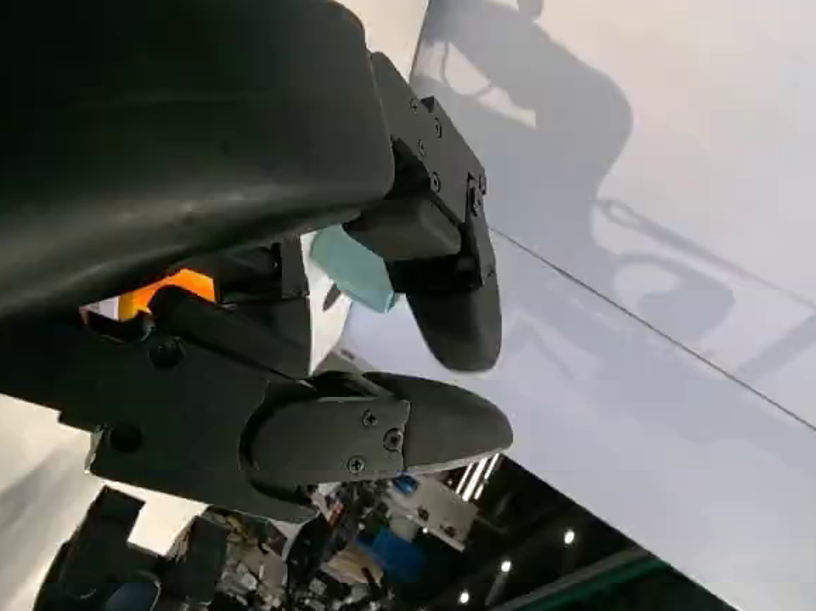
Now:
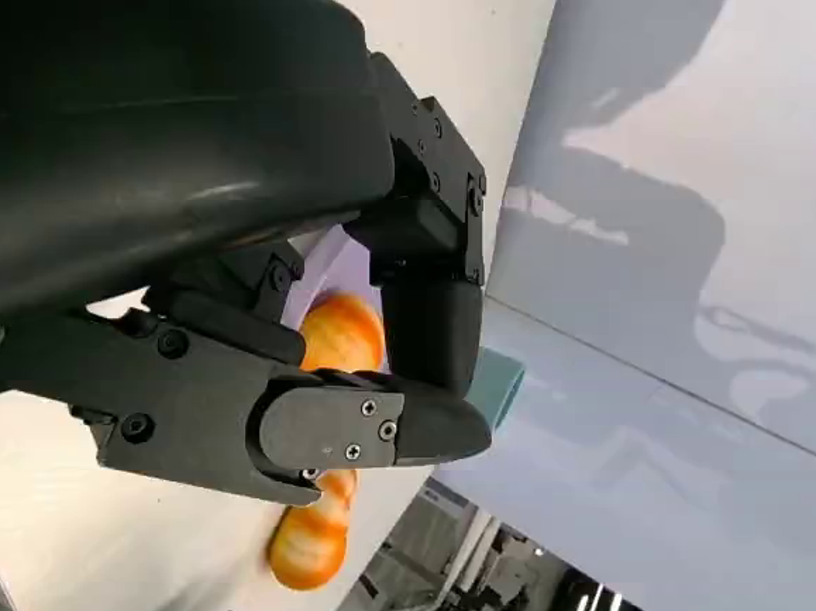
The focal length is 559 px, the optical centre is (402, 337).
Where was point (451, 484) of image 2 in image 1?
[358, 353]
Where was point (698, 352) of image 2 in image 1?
[591, 243]
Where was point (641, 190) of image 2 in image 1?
[555, 67]
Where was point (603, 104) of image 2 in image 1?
out of view
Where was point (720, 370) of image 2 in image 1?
[609, 262]
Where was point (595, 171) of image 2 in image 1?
[510, 38]
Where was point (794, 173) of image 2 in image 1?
[704, 66]
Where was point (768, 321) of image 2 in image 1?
[658, 219]
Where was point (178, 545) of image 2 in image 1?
[28, 426]
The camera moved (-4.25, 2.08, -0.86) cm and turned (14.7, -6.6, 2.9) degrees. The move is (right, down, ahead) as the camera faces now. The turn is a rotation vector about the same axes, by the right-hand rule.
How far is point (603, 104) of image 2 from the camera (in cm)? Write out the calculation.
Match in image 1: out of view, so can't triangulate
Depth ≈ 49.8 cm
